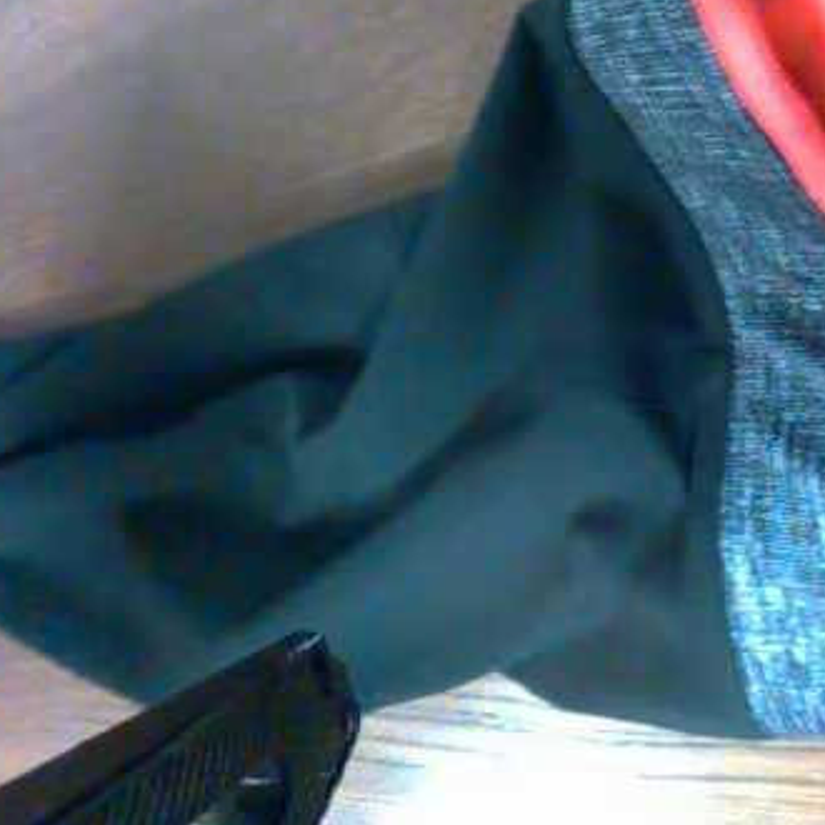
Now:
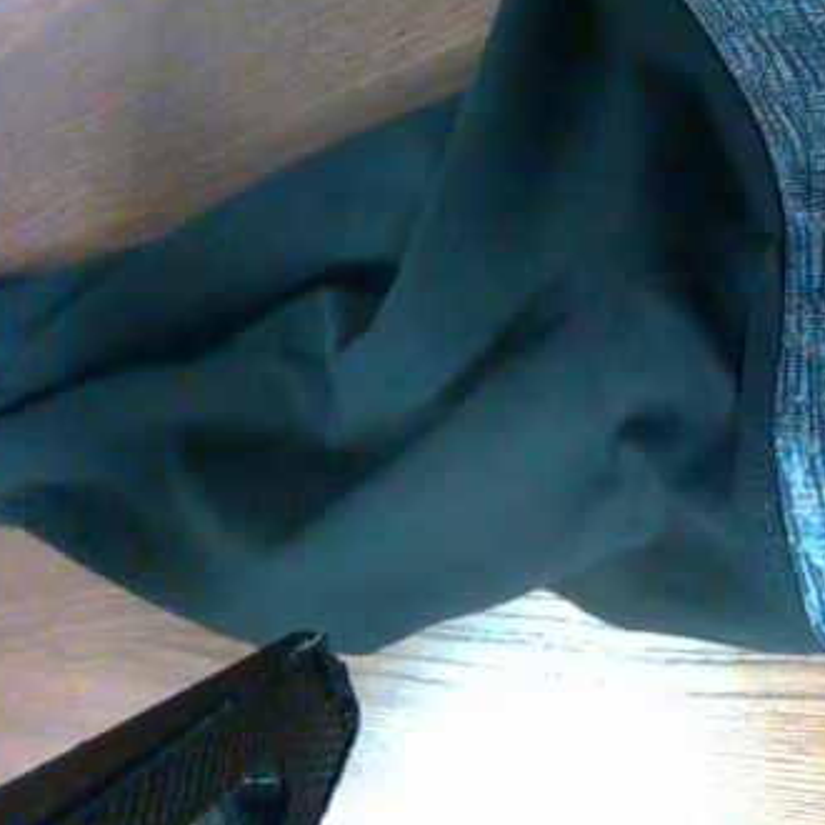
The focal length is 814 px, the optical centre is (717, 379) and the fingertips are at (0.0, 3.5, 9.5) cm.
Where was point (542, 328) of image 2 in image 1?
[504, 423]
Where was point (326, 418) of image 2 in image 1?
[283, 500]
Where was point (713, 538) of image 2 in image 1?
[662, 628]
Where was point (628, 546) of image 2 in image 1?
[582, 631]
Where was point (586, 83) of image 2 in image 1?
[550, 201]
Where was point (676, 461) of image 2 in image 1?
[628, 553]
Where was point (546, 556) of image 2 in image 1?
[504, 639]
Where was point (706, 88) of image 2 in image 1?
[661, 214]
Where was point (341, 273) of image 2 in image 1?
[306, 360]
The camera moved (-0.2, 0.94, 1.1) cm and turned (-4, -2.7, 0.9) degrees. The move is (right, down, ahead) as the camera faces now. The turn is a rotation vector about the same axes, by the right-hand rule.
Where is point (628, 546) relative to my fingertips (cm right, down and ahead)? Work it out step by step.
Match in image 1: (582, 631)
Lens distortion: small, but there's too little parallax to triangulate reliably
Depth by eye ~ 22.7 cm
Right of the camera = (x - centre x) * depth / focal length = (628 - 717) * 22.7 / 814 = -2.5 cm
Down from the camera = (y - centre y) * depth / focal length = (546 - 379) * 22.7 / 814 = 4.7 cm
From the fingertips = (right, down, depth) - fingertips = (-2.5, 4.7, 22.7) - (0.0, 3.5, 9.5) = (-2.5, 1.2, 13.2) cm
Between the fingers? no
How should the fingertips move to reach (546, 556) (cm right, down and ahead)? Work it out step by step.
Match in image 1: (504, 639)
Lens distortion: small, but there's too little parallax to triangulate reliably
Depth by eye ~ 23.7 cm
Right of the camera = (x - centre x) * depth / focal length = (546 - 717) * 23.7 / 814 = -5.0 cm
Down from the camera = (y - centre y) * depth / focal length = (556 - 379) * 23.7 / 814 = 5.2 cm
From the fingertips = (right, down, depth) - fingertips = (-5.0, 5.2, 23.7) - (0.0, 3.5, 9.5) = (-5.0, 1.7, 14.2) cm
Between the fingers? no
